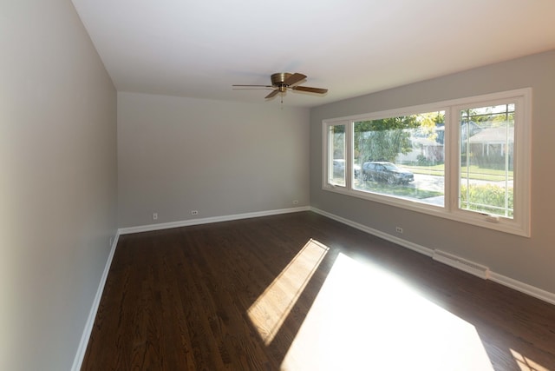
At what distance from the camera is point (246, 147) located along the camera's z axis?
573 centimetres

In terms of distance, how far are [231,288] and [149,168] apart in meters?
3.08

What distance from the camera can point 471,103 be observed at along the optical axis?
326 centimetres

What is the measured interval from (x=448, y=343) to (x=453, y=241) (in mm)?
1809

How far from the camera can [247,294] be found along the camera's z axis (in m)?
2.79

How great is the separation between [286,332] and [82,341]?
5.09 feet

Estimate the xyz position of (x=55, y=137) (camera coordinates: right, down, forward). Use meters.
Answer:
(-1.29, -0.28, 1.53)

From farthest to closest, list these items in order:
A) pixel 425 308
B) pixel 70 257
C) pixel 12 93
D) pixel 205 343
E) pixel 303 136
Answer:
1. pixel 303 136
2. pixel 425 308
3. pixel 205 343
4. pixel 70 257
5. pixel 12 93

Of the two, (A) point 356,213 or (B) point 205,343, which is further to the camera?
(A) point 356,213

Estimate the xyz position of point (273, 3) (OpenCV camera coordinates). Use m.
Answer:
(-0.03, -1.29, 1.87)

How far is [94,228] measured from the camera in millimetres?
2625

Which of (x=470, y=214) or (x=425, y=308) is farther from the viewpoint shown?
(x=470, y=214)

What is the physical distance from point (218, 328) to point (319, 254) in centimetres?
197

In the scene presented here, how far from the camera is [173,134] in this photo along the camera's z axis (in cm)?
502

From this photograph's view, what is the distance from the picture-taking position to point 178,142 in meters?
5.08

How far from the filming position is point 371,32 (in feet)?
7.59

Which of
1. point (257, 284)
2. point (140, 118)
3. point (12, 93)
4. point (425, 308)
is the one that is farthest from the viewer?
point (140, 118)

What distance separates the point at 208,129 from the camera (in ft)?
17.4

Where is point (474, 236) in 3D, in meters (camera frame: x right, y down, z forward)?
(2.47, 0.64, 3.29)

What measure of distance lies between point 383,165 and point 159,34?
390 centimetres

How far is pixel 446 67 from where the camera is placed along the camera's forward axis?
3180mm

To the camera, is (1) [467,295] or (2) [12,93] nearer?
(2) [12,93]

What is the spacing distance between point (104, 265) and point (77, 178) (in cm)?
157
